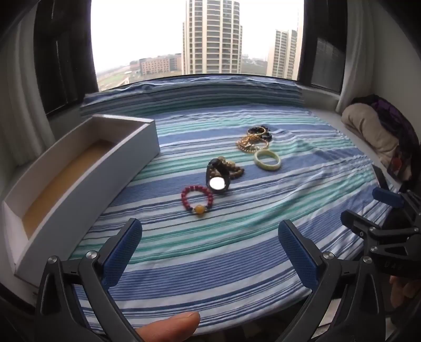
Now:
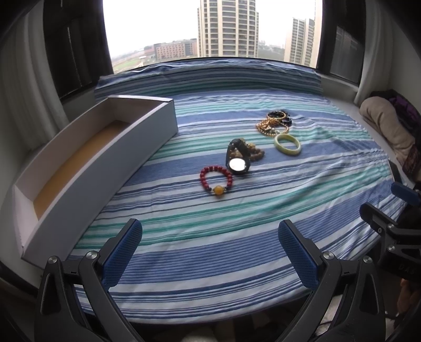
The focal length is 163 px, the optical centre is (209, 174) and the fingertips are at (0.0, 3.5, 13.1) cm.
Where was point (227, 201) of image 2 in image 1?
[208, 219]
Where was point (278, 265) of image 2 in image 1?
[261, 278]
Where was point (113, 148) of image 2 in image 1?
[99, 167]
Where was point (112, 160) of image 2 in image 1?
[97, 181]
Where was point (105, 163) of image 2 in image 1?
[90, 185]
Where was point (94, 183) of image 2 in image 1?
[80, 204]
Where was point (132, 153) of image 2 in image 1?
[116, 174]
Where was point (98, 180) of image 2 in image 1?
[84, 201]
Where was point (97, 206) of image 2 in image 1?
[84, 226]
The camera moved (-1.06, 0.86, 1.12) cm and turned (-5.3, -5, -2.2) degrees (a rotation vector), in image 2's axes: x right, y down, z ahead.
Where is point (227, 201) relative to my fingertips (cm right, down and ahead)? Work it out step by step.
Match in image 1: (208, 219)
Lens distortion: small
Corrected for the turn = (208, 219) rotated by (5.3, 5, 2.2) degrees = (221, 203)
Disparity in x = 221 - 227 = -6 px, too small to triangulate
Estimated depth ~ 29.4 cm
Right of the camera = (x - centre x) * depth / focal length = (227 - 209) * 29.4 / 163 = 3.2 cm
Down from the camera = (y - centre y) * depth / focal length = (201 - 174) * 29.4 / 163 = 4.9 cm
From the fingertips = (right, down, depth) - fingertips = (3.2, 4.9, 29.4) - (0.0, 3.5, 13.1) = (3.2, 1.4, 16.3) cm
Is that point where the fingertips would close? no
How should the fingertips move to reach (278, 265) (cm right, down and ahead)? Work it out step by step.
Match in image 1: (261, 278)
Lens distortion: too large to triangulate
Estimated depth ~ 20.9 cm
Right of the camera ~ 10.8 cm
Down from the camera ~ 14.3 cm
From the fingertips = (right, down, depth) - fingertips = (10.8, 14.3, 20.9) - (0.0, 3.5, 13.1) = (10.8, 10.8, 7.8) cm
Is that point where the fingertips would close? no
